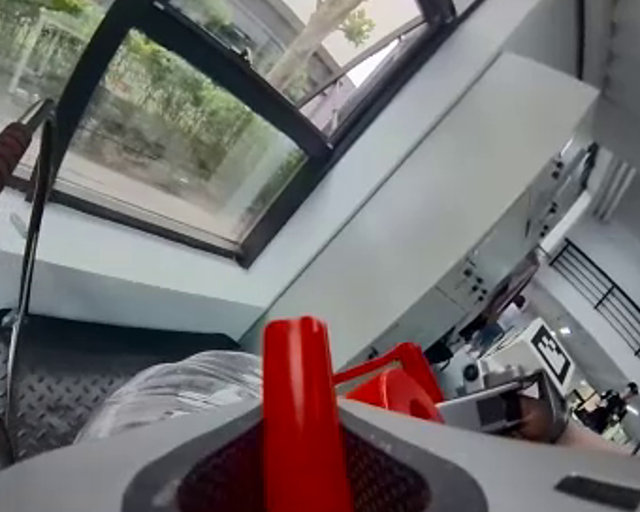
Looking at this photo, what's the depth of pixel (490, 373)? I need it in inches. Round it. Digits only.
10
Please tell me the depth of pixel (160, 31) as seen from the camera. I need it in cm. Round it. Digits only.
60
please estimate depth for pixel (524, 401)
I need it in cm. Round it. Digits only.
20
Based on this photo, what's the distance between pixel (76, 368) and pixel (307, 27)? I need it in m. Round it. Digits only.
1.33
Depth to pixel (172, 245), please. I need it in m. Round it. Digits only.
1.06
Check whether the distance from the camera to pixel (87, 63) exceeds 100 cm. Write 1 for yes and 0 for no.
0
